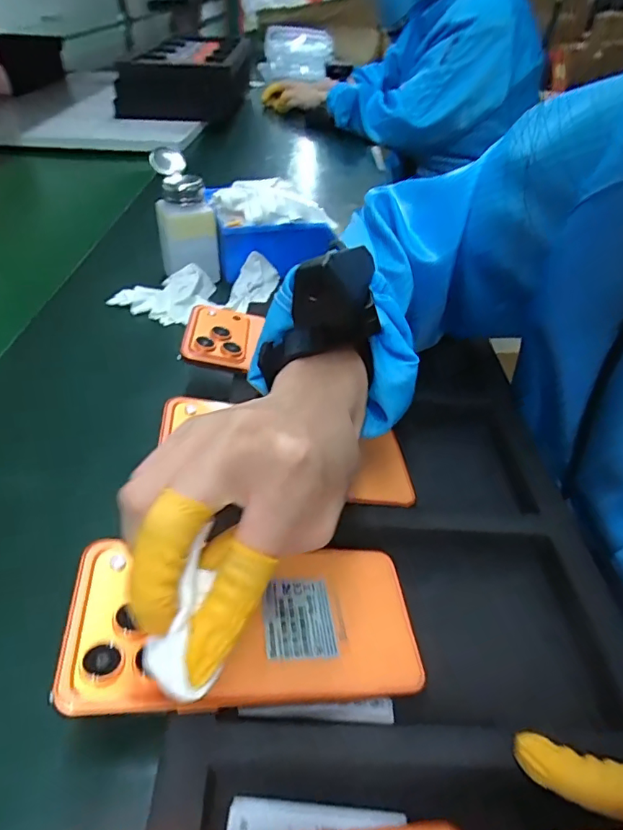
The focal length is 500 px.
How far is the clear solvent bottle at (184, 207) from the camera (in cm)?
51.8
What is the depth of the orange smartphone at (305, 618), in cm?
23.9
